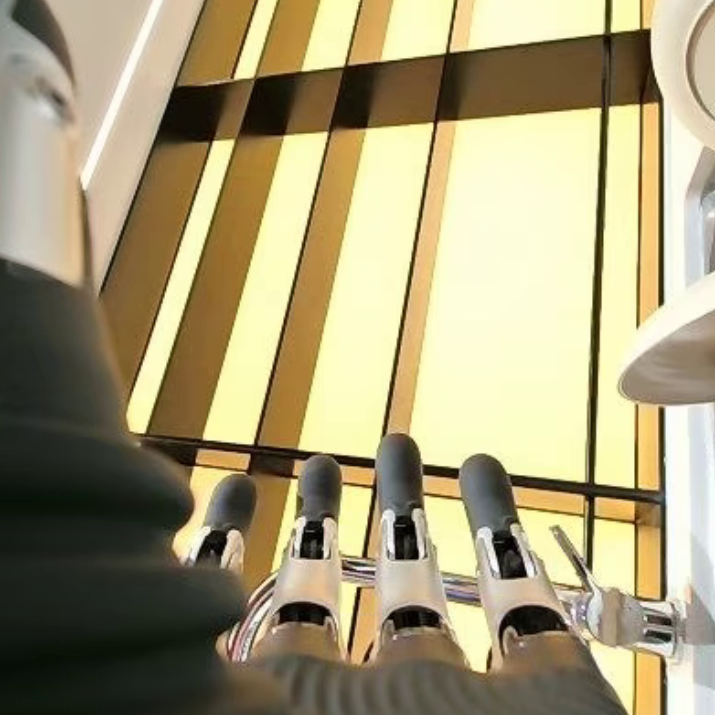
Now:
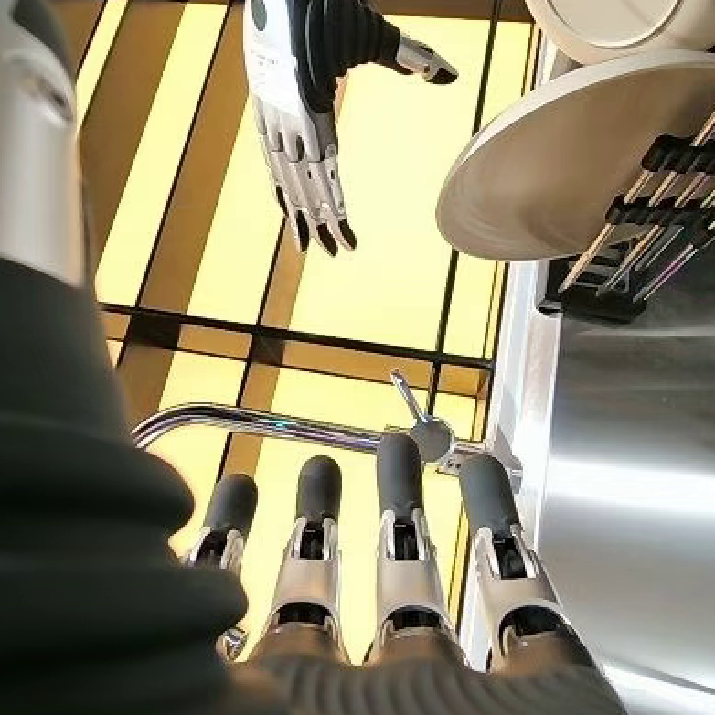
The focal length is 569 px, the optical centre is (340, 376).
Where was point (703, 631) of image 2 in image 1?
out of view
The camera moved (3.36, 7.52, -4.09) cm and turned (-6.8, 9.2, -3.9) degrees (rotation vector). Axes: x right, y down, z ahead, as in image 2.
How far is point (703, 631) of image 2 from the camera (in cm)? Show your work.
In image 1: out of view, so can't triangulate
Estimated depth ≈ 40.6 cm
